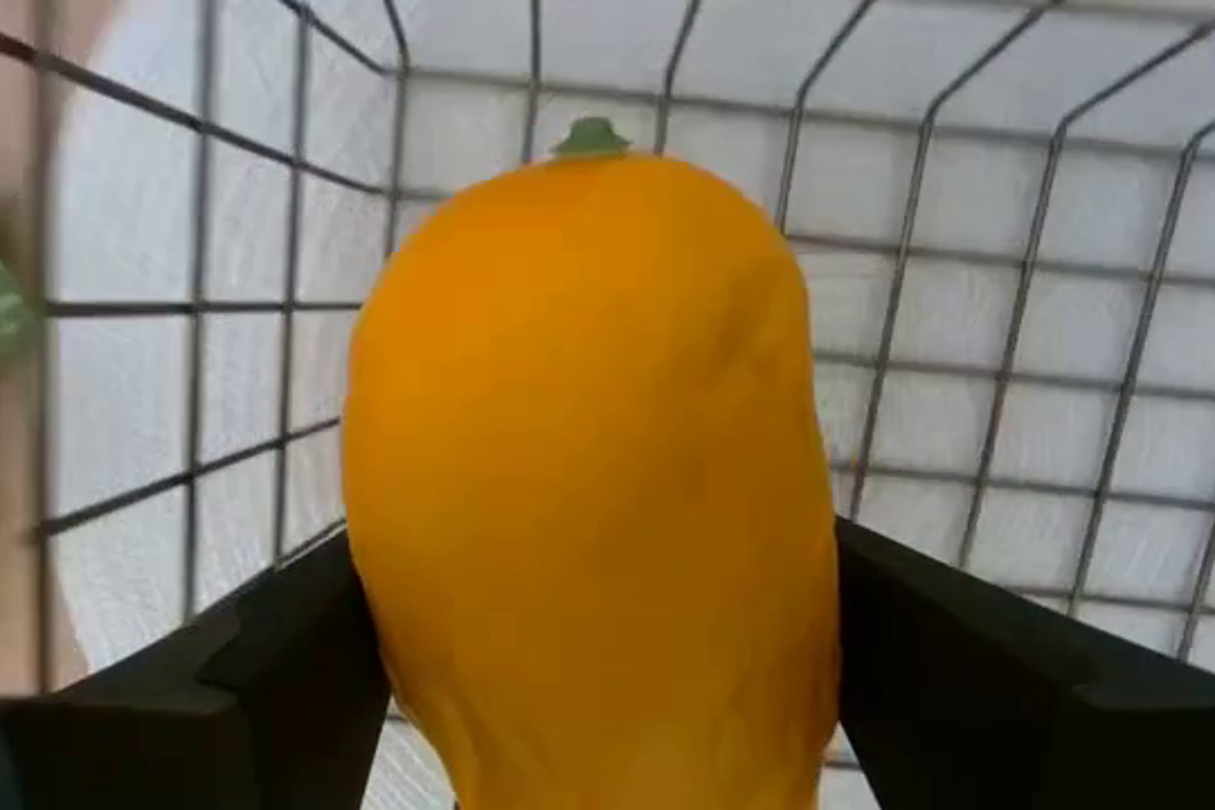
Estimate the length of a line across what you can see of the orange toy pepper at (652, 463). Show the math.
Actual size ≈ 5.4 cm
Edge pixels: (343, 463), (826, 463)
Size in pixels = 826 − 343 = 483 px
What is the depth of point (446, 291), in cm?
7.4
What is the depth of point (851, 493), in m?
0.171
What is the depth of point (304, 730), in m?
0.068
